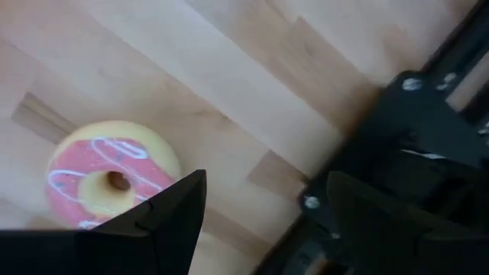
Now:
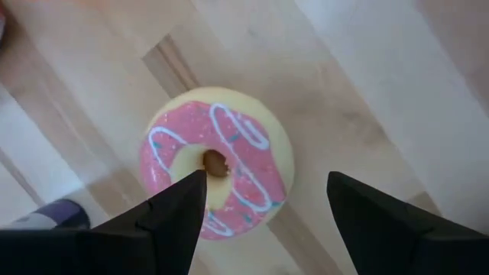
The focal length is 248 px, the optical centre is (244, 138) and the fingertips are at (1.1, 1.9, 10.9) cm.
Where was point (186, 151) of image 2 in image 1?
[86, 180]
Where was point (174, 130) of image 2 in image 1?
[68, 168]
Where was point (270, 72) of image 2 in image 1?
[131, 98]
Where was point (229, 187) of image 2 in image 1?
[133, 194]
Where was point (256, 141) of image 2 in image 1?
[136, 154]
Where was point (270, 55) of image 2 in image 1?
[124, 86]
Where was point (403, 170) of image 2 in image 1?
[250, 140]
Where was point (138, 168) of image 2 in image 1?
[50, 209]
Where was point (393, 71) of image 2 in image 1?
[215, 74]
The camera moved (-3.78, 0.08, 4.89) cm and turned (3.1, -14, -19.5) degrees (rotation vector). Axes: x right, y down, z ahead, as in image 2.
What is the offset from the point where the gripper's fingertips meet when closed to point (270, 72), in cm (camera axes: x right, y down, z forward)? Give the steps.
Same point in image 1: (131, 98)
Lens distortion: small
Corrected for the turn = (131, 98) rotated by (-3.1, 14, 19.5) degrees = (213, 91)
Disparity in x = 213 − 270 = -57 px
Pixels from centre = 213 − 244 = -31 px
Depth = (focal length × move right − pixels from centre × move ahead) ÷ disparity = (248 × (-3.78) − (-31) × 4.89) ÷ (-57) = (-937.44 − (-151.59)) ÷ (-57) = -785.85 ÷ (-57) = 13.8 cm
Right of the camera = (x − centre x) × depth ÷ focal length = (270 − 244) × 13.8 ÷ 248 = 1.4 cm
Down from the camera = (y − centre y) × depth ÷ focal length = (72 − 138) × 13.8 ÷ 248 = -3.7 cm
From the fingertips = (right, down, depth) − fingertips = (1.4, -3.7, 13.8) − (1.1, 1.9, 10.9) = (0.3, -5.6, 2.9) cm
Between the fingers? no
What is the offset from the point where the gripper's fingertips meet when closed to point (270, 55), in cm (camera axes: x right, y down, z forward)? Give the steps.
Same point in image 1: (124, 86)
Lens distortion: small
Corrected for the turn = (124, 86) rotated by (-3.1, 14, 19.5) degrees = (211, 79)
Disparity in x = 211 − 270 = -59 px
Pixels from centre = 211 − 244 = -33 px
Depth = (focal length × move right − pixels from centre × move ahead) ÷ disparity = (248 × (-3.78) − (-33) × 4.89) ÷ (-59) = (-937.44 − (-161.37)) ÷ (-59) = -776.07 ÷ (-59) = 13.2 cm
Right of the camera = (x − centre x) × depth ÷ focal length = (270 − 244) × 13.2 ÷ 248 = 1.4 cm
Down from the camera = (y − centre y) × depth ÷ focal length = (55 − 138) × 13.2 ÷ 248 = -4.4 cm
From the fingertips = (right, down, depth) − fingertips = (1.4, -4.4, 13.2) − (1.1, 1.9, 10.9) = (0.3, -6.3, 2.3) cm
Between the fingers? no
